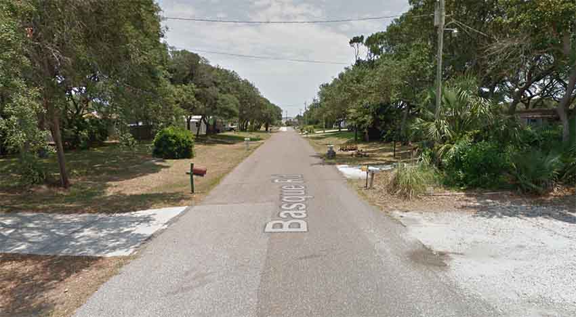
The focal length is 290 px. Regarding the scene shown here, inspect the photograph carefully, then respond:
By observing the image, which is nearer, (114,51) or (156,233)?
(156,233)

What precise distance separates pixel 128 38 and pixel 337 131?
5373 centimetres

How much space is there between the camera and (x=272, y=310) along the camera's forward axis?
120 inches

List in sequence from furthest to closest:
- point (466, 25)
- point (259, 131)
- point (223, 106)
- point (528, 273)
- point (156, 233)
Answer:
point (259, 131) > point (223, 106) > point (466, 25) > point (156, 233) > point (528, 273)

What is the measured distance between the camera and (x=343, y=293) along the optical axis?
335 cm

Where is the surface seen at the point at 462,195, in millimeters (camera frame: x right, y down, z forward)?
(4577, 969, 7652)

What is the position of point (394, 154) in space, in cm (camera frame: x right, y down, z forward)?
(599, -21, 1638)

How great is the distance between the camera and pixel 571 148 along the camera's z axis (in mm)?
7668

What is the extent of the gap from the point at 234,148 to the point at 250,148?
1.38 metres

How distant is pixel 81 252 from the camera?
182 inches

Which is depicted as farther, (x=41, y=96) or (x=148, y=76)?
(x=148, y=76)

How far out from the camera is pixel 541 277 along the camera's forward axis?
3.68 metres

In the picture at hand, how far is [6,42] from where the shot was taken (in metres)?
4.60

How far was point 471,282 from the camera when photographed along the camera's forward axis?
3604mm

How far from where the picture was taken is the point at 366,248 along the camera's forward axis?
464 cm

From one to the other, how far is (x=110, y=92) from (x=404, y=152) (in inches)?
628

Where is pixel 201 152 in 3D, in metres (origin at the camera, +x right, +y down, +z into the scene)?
(-6.17, -0.41, 20.83)

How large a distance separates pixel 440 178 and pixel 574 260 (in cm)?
466

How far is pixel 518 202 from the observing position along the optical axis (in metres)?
6.98

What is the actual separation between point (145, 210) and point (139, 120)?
335cm

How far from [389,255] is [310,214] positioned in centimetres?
234

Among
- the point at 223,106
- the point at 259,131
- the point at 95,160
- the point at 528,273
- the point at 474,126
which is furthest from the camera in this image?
the point at 259,131

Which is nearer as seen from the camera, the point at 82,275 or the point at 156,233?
the point at 82,275
